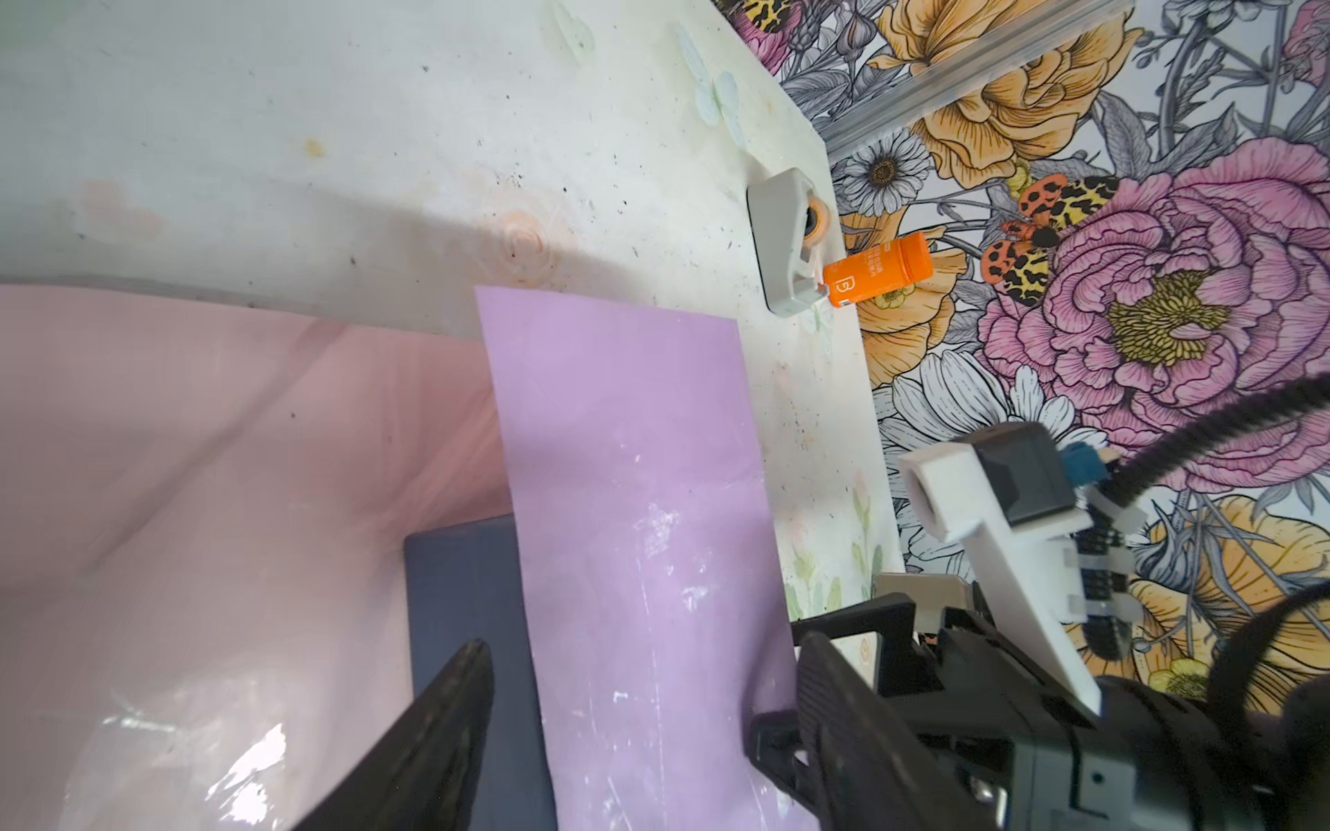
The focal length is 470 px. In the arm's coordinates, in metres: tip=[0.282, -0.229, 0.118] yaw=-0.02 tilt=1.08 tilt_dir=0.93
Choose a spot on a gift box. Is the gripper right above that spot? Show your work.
Gift box: pixel (460, 613)
Spot straight below the gripper: (544, 653)
Gap right in the picture ≈ 0.000 m
Gap up in the picture ≈ 0.007 m
Picture right, in the arm's axes = (cos(yaw), sin(yaw)) = (cos(-0.02), sin(-0.02)) = (1.000, -0.020)
Picture up, in the arm's axes = (-sin(yaw), cos(yaw)) = (0.020, 1.000)
Move = gap right * picture right + gap up * picture up = 0.000 * (1.000, -0.020) + 0.007 * (0.020, 1.000) = (0.000, 0.007) m
Goal = tip + move = (0.282, -0.229) + (0.000, 0.007) = (0.282, -0.222) m
Distance to move = sqrt(0.000^2 + 0.007^2) = 0.007 m
Lined up (within 0.02 m)? 0.007 < 0.02, so yes
